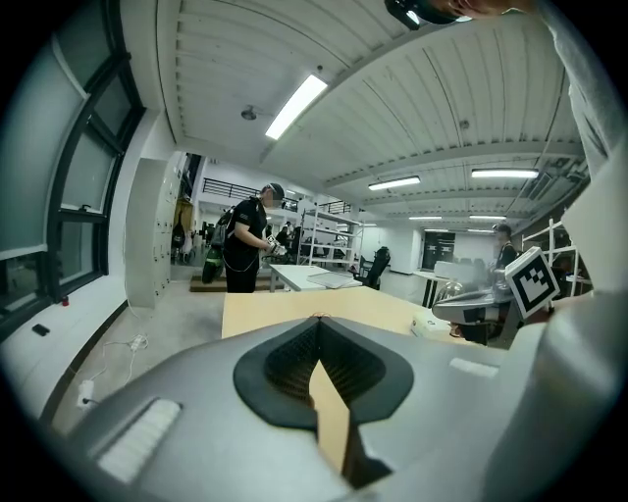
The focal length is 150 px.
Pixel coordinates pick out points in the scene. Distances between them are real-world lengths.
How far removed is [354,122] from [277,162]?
2.050m

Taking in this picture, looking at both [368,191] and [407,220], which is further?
[407,220]

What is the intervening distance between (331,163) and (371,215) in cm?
324.9

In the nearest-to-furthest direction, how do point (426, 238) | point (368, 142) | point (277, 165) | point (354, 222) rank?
1. point (368, 142)
2. point (277, 165)
3. point (354, 222)
4. point (426, 238)

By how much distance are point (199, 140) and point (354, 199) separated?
4.576 metres

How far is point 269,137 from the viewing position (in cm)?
224.0

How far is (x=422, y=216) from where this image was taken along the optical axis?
15.343ft

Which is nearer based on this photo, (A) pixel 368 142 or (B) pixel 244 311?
(B) pixel 244 311

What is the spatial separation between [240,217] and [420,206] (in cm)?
557.4

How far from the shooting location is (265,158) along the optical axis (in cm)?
264.2

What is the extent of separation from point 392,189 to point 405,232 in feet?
7.096

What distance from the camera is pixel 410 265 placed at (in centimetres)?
498.5

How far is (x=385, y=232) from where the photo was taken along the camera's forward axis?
557.7 cm

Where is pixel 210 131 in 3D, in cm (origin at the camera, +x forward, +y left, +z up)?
(192.5, 190.0, 209.2)

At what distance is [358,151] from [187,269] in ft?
12.937

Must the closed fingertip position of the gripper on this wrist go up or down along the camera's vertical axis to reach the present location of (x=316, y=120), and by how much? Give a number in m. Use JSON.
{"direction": "up", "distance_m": 1.902}

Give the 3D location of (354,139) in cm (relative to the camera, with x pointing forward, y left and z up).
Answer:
(210.3, -64.9, 179.4)

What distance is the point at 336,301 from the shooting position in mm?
761

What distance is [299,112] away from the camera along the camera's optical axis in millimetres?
1299

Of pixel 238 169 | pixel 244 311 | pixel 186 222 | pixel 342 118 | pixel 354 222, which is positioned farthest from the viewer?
pixel 238 169

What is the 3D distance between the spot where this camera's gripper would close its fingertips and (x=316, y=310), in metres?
0.570

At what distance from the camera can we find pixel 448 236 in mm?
4354

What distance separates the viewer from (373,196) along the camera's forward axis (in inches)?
179.78

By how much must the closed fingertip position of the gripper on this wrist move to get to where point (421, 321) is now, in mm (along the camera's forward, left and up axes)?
(327, -376, -215)

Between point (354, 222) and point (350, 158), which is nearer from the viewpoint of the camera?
point (350, 158)

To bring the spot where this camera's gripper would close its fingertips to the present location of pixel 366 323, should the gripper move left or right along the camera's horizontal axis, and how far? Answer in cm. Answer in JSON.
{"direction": "right", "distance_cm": 20.0}

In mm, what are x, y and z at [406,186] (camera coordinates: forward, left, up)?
(3479, -2466, 1643)
